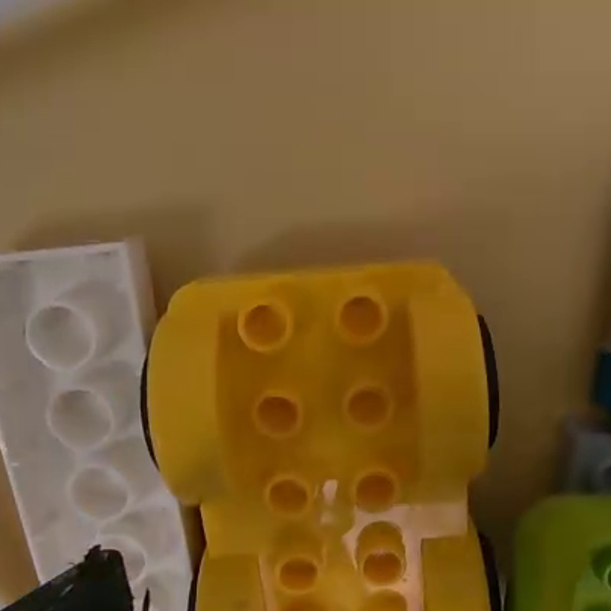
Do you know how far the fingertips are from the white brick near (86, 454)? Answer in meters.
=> That's about 0.063 m.
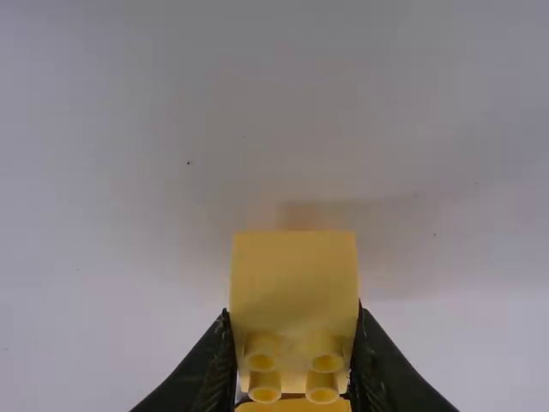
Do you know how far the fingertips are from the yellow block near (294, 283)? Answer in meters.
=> That's about 0.019 m.
